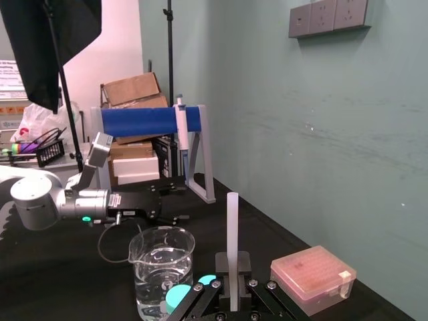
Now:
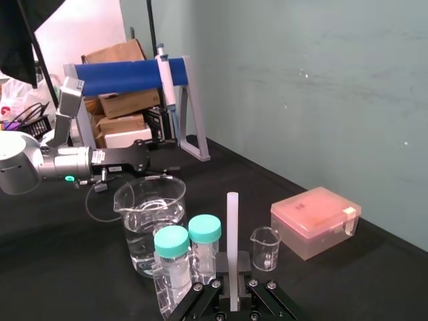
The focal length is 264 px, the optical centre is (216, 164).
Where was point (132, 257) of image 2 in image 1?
[138, 302]
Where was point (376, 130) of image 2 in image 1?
[375, 188]
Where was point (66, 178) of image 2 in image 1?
[83, 218]
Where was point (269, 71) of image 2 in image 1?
[277, 119]
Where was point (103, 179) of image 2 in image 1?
[117, 223]
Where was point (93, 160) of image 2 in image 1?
[109, 204]
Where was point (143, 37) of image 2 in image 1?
[159, 68]
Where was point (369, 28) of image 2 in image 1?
[371, 95]
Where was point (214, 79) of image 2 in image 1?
[224, 118]
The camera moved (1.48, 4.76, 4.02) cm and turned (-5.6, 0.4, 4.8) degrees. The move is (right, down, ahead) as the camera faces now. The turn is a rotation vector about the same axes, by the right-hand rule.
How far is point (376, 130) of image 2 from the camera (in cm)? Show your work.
In image 1: (375, 188)
Lens distortion: small
With the camera's turn undone = (375, 188) rotated by (5.6, -0.4, -4.8) degrees = (373, 149)
Disparity in y = 149 - 130 = 19 px
Pixels from centre = 149 - 164 = -15 px
Depth = (focal length * move down - pixels from centre * move ahead) / disparity = (264 * 4.76 - (-15) * 4.02) / 19 = (1256.64 - (-60.3)) / 19 = 1316.94 / 19 = 69.3 cm
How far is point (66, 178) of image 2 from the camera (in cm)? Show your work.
In image 1: (83, 218)
Lens distortion: small
With the camera's turn undone = (83, 218) rotated by (5.6, -0.4, -4.8) degrees = (87, 203)
Disparity in y = 203 - 178 = 25 px
Pixels from centre = 203 - 164 = 39 px
Depth = (focal length * move down - pixels from centre * move ahead) / disparity = (264 * 4.76 - 39 * 4.02) / 25 = (1256.64 - 156.78) / 25 = 1099.86 / 25 = 44.0 cm
